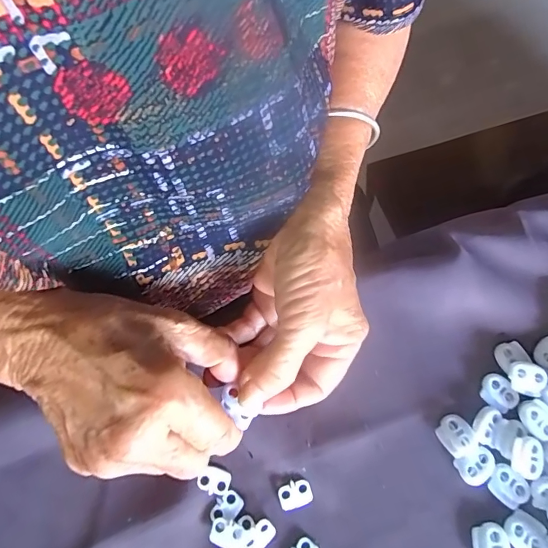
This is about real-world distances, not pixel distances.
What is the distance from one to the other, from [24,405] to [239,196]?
0.195m

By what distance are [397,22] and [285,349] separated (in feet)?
0.638

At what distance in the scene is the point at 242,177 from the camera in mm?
205

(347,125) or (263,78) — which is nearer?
(263,78)

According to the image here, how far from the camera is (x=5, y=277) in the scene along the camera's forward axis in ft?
0.628

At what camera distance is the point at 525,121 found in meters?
0.578

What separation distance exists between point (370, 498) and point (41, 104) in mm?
259

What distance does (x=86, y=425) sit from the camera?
0.645 feet

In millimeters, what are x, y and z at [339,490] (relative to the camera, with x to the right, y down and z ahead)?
(38, 123, 263)

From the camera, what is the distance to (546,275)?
309 millimetres

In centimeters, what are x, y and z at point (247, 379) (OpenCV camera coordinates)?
(-1.4, 5.3, 22.9)

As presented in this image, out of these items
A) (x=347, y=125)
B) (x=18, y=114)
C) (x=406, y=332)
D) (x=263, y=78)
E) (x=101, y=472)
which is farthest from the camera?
(x=406, y=332)

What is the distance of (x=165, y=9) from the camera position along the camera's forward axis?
14.1cm

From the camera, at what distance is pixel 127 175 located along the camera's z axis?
7.55 inches

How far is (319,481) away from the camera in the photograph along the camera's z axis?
264 mm

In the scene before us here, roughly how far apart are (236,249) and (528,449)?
20.4 cm

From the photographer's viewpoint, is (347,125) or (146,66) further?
(347,125)

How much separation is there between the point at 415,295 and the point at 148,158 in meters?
0.199

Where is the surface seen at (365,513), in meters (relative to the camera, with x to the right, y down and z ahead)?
(0.051, 0.133, 0.260)

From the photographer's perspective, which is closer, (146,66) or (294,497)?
(146,66)

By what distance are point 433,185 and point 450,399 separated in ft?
1.596

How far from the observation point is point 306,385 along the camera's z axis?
25.3 cm

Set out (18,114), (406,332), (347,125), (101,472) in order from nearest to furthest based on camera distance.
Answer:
(18,114)
(101,472)
(347,125)
(406,332)
